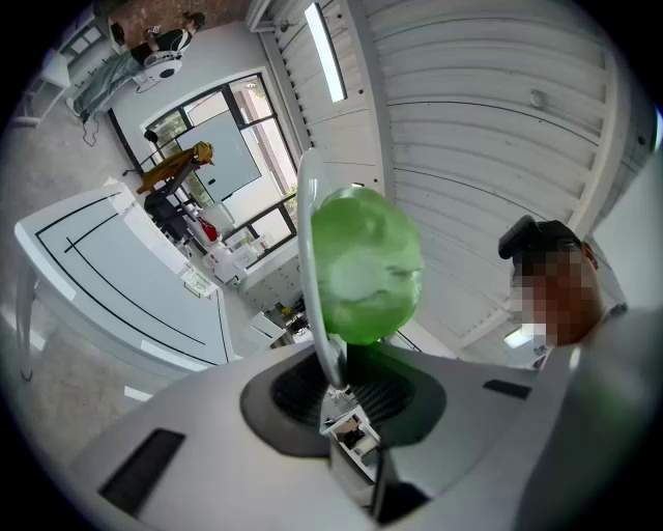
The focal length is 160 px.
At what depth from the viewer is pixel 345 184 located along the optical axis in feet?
8.69

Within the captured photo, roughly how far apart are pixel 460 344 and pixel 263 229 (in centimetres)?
483.0

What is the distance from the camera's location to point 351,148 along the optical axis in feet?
6.47

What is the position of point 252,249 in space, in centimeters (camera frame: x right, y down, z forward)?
(-151.6, -29.6, 275.4)

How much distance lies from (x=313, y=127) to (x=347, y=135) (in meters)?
0.88

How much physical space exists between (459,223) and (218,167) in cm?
325.1

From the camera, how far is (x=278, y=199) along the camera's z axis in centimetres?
322.5

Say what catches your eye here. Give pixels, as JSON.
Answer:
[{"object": "plate", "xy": [309, 259]}, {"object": "white table", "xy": [113, 272]}, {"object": "cabbage", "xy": [364, 263]}]

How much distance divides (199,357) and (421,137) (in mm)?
2181

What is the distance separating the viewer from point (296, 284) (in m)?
3.80

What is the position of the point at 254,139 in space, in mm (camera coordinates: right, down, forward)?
(-1474, -2363, 2294)

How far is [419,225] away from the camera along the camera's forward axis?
1.92 metres

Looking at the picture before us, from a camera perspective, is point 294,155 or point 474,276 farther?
point 294,155

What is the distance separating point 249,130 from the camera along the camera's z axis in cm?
213.5

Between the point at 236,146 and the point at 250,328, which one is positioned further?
the point at 236,146

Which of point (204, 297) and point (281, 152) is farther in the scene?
point (281, 152)

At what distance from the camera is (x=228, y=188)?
2037mm

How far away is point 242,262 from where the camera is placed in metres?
2.71
